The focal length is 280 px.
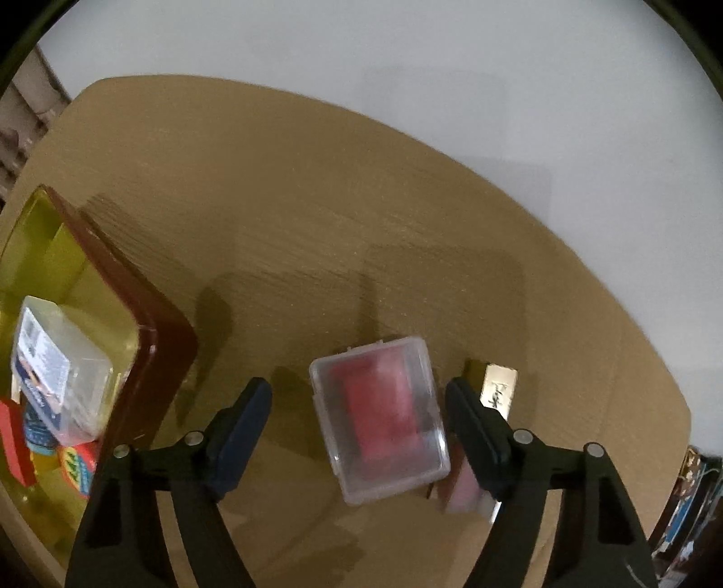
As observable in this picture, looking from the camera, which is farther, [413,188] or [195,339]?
[413,188]

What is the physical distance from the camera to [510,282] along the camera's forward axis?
16.8 cm

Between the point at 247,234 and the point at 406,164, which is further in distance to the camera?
the point at 406,164

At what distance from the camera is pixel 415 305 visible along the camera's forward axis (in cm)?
15.6

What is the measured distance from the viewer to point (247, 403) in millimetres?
90

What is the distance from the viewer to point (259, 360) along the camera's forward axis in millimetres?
138

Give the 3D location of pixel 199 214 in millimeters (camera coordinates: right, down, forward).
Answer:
(-101, -57, 148)

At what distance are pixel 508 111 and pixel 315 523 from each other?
0.861 ft

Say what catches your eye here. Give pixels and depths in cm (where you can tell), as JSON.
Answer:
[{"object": "clear card box", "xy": [59, 389]}, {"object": "red box", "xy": [14, 441]}, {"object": "round colourful tin", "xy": [79, 466]}, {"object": "gold toffee tin", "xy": [149, 344], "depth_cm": 8.5}]

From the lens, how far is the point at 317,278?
0.151m

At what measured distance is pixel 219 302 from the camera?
0.141 m

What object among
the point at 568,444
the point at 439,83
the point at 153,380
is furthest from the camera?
the point at 568,444

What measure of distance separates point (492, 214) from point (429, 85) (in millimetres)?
98

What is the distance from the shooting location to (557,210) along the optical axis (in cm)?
15.5

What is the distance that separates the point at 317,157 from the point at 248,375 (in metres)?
0.141

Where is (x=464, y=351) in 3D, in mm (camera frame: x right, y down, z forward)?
(62, 27, 155)

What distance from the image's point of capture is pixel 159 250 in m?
0.141

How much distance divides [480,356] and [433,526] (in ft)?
0.381
